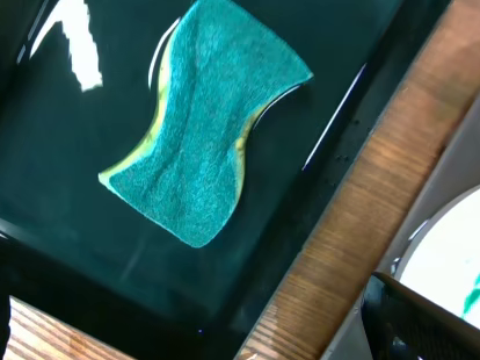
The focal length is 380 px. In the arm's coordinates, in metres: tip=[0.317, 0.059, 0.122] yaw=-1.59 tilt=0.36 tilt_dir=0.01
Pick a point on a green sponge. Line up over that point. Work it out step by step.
Green sponge: at (230, 66)
Where the gripper would land: (186, 208)
Offset right in the picture ≈ 0.021 m
Offset up in the picture ≈ 0.070 m
Picture right, in the arm's axes = (cos(yaw), sin(yaw)) = (cos(-1.59), sin(-1.59)) = (-0.019, -1.000)
Picture up, in the arm's axes = (-sin(yaw), cos(yaw)) = (1.000, -0.019)
Move = offset right × picture right + offset up × picture up = 0.021 × (-0.019, -1.000) + 0.070 × (1.000, -0.019) = (0.070, -0.022) m
New position = tip + move = (0.317, 0.059) + (0.070, -0.022) = (0.387, 0.037) m
Distance to move = √(0.070² + (-0.022)²) = 0.073 m
Lined up already (within 0.02 m)? 0.073 ≥ 0.02, so no
